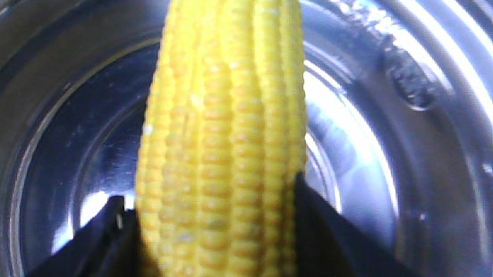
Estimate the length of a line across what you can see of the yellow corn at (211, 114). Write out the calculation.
Actual size ≈ 4.2 cm
Endpoints: (146, 114), (305, 115)
Size in the image = sqrt((305 - 146)^2 + (115 - 114)^2) = 159 px
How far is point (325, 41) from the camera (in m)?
0.20
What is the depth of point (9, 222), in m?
0.20
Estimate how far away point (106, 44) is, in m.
0.22
